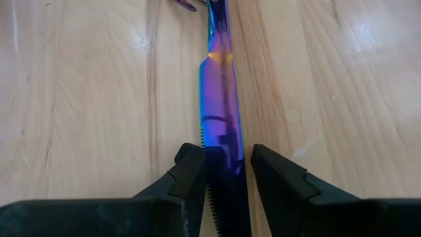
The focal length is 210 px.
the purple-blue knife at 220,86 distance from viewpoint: 99mm.
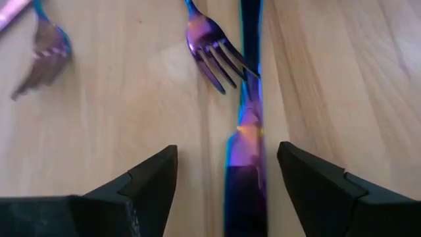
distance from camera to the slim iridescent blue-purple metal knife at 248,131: 109mm.
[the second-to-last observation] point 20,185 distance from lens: 88mm.
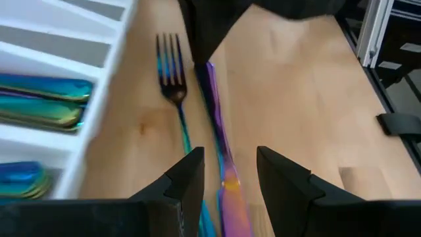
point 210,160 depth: 166mm.
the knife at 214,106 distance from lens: 191mm.
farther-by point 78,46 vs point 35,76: 31mm.
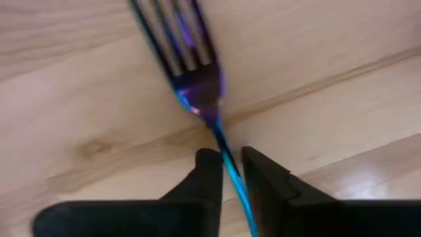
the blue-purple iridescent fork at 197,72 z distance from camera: 89mm.
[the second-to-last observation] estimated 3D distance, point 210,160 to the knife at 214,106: 51mm.
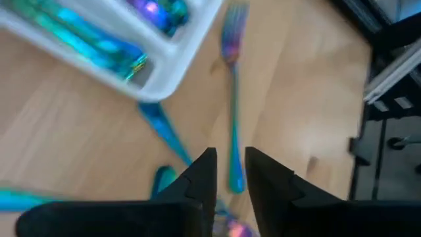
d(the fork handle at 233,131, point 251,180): 139mm.
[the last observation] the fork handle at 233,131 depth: 226mm.
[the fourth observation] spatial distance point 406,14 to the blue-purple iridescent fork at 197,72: 99mm.
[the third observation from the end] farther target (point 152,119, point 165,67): Point 165,67.
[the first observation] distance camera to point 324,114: 108mm.
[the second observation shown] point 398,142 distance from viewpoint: 104mm.
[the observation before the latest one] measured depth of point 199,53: 88mm.
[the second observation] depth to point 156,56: 127mm.
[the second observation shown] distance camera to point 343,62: 116mm.
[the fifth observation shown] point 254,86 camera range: 246mm.
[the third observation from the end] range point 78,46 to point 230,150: 163mm.
